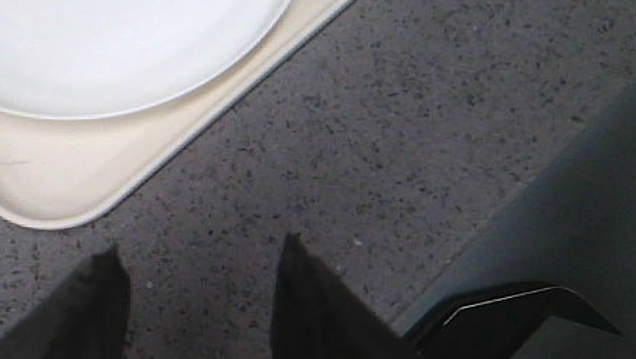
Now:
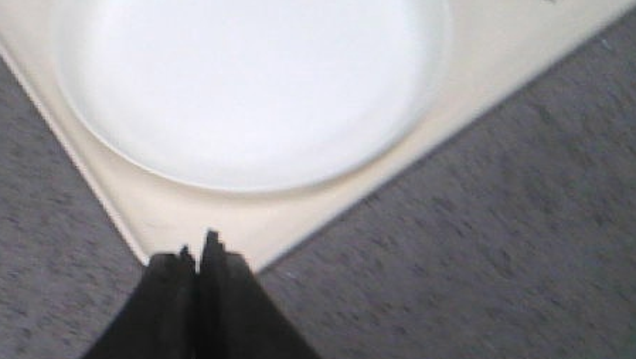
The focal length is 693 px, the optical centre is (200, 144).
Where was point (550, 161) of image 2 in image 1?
[422, 41]
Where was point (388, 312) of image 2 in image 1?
[260, 225]
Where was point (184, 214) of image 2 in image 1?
[39, 147]
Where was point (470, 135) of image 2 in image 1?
[340, 22]
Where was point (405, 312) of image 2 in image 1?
[277, 223]
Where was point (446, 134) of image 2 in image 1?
[314, 23]
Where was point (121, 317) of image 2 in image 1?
on the gripper
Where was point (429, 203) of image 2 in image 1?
[299, 102]
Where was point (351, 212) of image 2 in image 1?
[218, 121]
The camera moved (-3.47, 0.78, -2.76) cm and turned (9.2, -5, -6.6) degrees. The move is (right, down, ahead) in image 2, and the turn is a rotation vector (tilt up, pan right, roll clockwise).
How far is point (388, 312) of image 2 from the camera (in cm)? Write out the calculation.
Same point in image 1: (260, 225)
Lens distortion: small
Without the rotation = (260, 225) rotated by (-9.2, 5, 6.6) degrees = (308, 353)
Parallax in x = 308 − 388 = -80 px
Pixels from centre = 308 − 200 = 108 px
Depth = (focal length × move right − pixels from centre × move ahead) / parallax = (693 × (-3.47) − 108 × (-2.76)) / (-80) = (-2404.71 − (-298.08)) / (-80) = -2106.63 / (-80) = 26.3 cm
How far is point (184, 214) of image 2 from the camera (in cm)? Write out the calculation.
Same point in image 1: (39, 147)
Lens distortion: small
Without the rotation = (39, 147) rotated by (-9.2, 5, 6.6) degrees = (94, 243)
Parallax in x = 94 − 184 = -90 px
Pixels from centre = 94 − 200 = -106 px
Depth = (focal length × move right − pixels from centre × move ahead) / parallax = (693 × (-3.47) − (-106) × (-2.76)) / (-90) = (-2404.71 − 292.56) / (-90) = -2697.27 / (-90) = 30.0 cm
